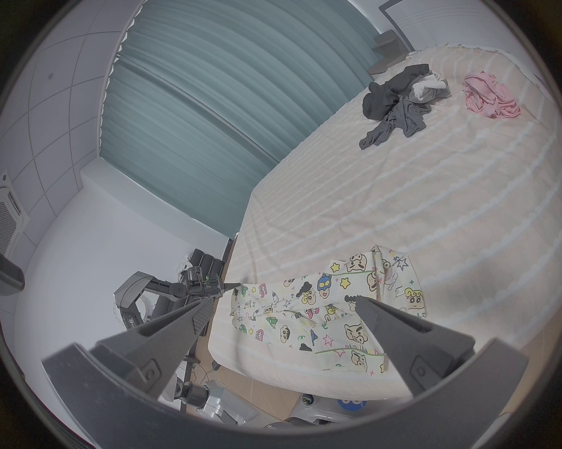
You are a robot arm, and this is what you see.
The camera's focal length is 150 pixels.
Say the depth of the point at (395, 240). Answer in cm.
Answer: 28.2 centimeters
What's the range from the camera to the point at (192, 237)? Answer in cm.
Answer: 220.9 centimeters
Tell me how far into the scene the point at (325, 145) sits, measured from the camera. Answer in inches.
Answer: 31.9 inches
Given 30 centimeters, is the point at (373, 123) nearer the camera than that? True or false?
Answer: False
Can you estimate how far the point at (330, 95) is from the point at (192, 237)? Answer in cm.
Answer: 258.4 centimeters
